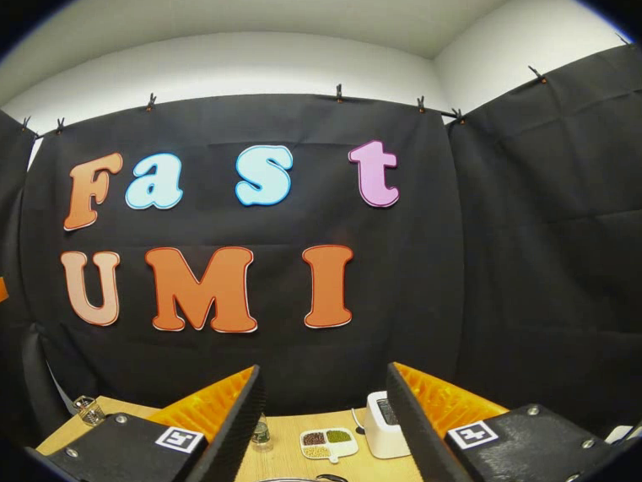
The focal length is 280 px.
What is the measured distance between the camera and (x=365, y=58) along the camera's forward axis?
1.718m

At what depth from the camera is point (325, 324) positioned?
83.1cm

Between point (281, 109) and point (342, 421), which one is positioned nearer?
point (342, 421)

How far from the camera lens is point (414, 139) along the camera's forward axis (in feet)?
3.324

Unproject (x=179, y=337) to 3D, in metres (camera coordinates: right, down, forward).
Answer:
(-0.456, 0.346, 0.731)

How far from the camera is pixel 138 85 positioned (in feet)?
3.933

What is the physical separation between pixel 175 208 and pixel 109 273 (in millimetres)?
343

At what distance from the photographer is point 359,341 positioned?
0.843 meters

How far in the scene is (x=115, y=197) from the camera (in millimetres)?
730

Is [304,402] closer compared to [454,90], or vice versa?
[304,402]

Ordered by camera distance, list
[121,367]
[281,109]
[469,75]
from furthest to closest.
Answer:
1. [469,75]
2. [281,109]
3. [121,367]

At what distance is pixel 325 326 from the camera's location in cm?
83.0

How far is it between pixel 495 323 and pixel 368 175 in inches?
29.70

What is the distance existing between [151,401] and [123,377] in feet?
0.455

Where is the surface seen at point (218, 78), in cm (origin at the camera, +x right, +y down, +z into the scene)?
(-66.9, -122.1, 138.6)

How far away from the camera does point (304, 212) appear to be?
2.850 ft

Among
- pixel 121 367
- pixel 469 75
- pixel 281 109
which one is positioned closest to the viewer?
pixel 121 367

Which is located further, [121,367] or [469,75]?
[469,75]

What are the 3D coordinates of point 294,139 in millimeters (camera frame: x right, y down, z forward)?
(-93, -412, 904)

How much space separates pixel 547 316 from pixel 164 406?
1.326m

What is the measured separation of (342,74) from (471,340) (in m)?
2.013

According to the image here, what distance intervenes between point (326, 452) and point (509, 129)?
1348 millimetres

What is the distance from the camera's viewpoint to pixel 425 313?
894mm
